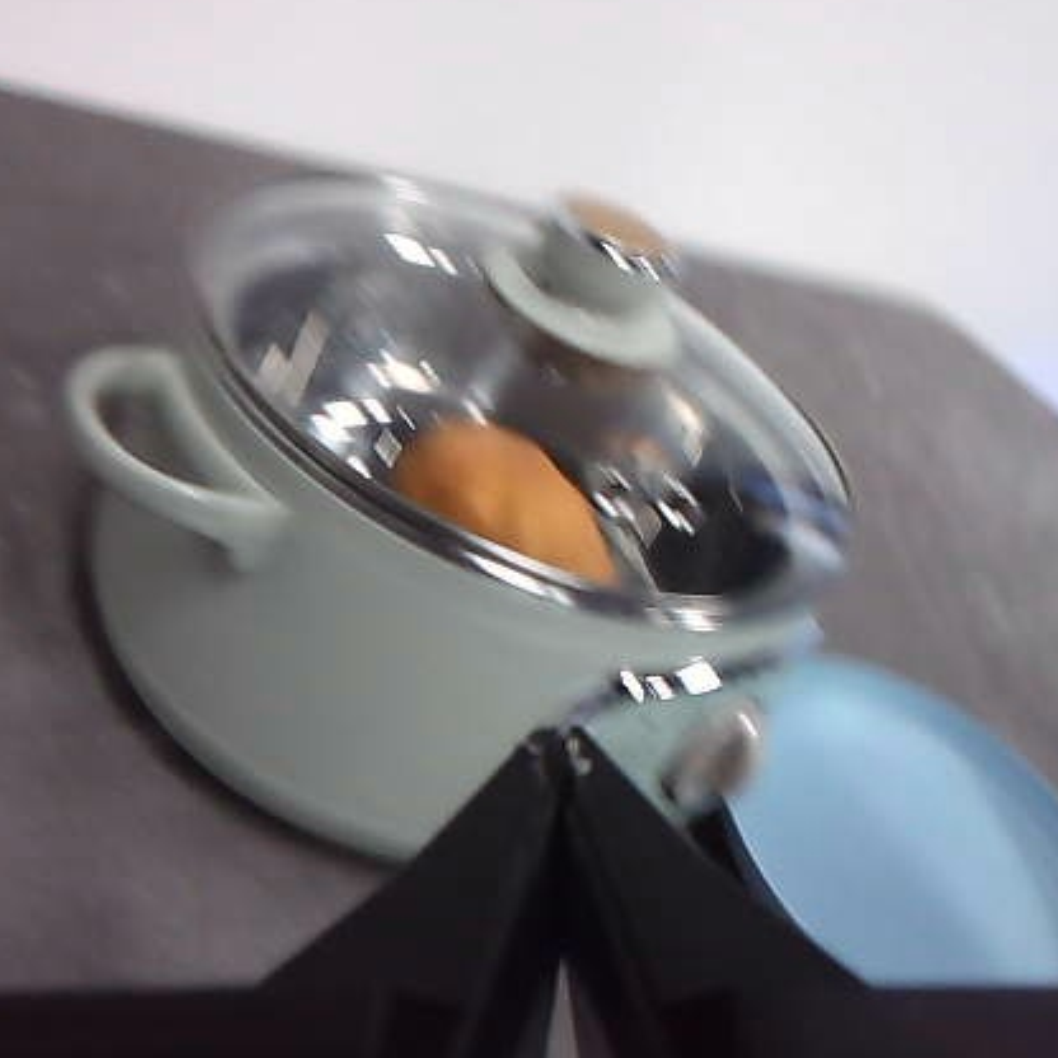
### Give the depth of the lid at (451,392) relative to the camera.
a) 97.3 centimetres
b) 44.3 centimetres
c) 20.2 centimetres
b

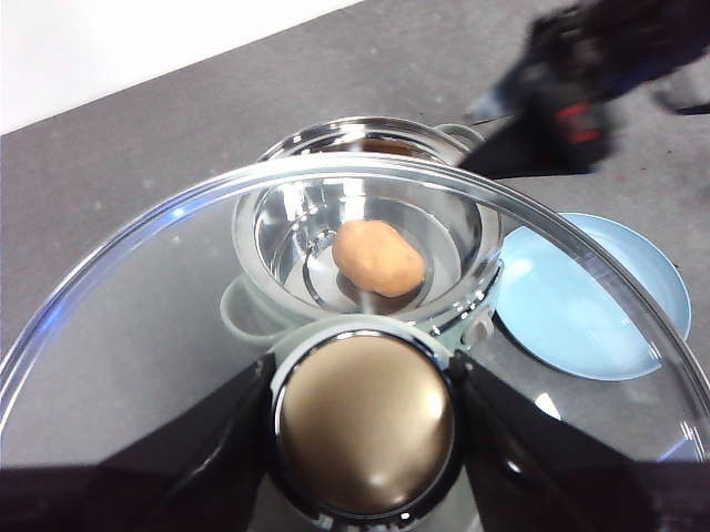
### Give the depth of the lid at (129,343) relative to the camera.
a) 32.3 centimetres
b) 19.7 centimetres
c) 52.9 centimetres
c

